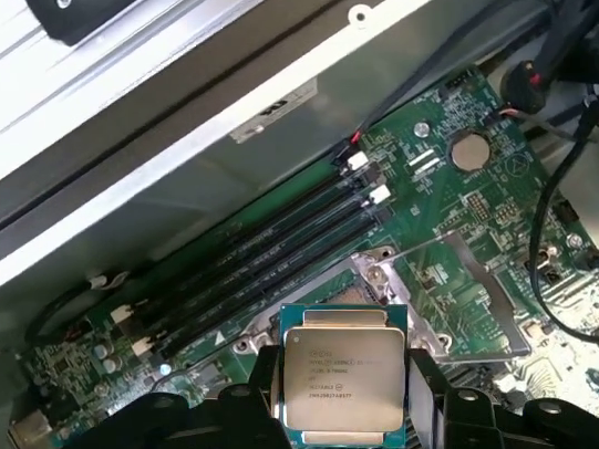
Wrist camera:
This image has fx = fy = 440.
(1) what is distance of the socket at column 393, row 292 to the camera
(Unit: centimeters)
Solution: 22.8 cm.
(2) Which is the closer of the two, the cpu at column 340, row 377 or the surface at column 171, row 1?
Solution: The cpu at column 340, row 377.
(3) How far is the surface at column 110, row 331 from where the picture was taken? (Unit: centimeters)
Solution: 25.0 cm.
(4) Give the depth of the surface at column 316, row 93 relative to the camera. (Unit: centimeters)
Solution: 14.0 cm.
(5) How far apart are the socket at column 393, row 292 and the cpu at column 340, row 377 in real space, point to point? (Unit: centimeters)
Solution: 10.0 cm.
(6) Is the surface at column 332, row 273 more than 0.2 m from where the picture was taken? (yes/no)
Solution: Yes.
